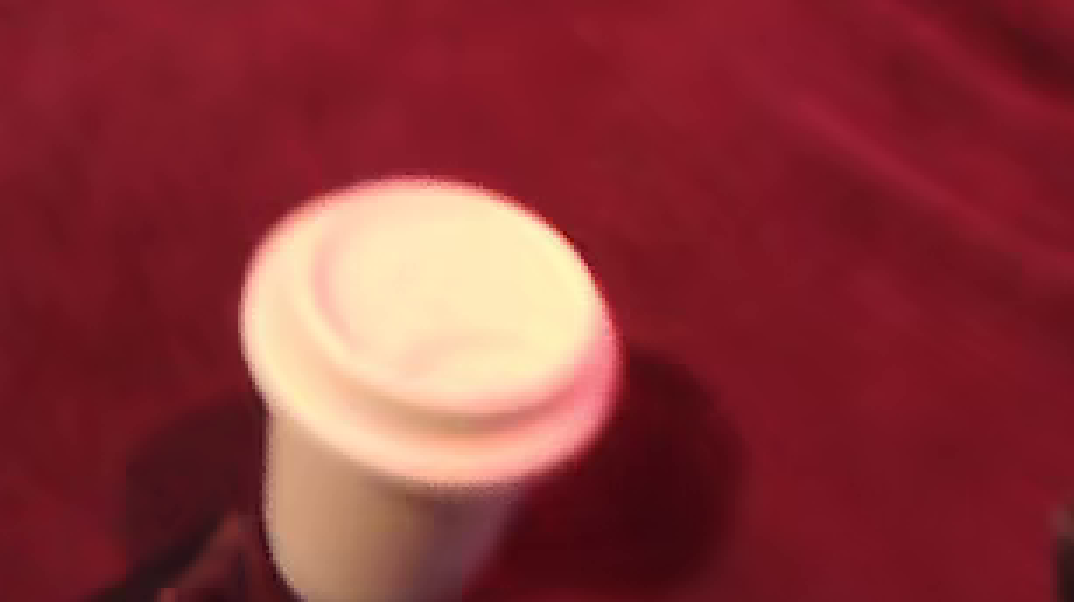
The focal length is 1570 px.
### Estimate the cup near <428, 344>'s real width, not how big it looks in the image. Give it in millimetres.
33

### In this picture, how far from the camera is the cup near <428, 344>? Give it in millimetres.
143

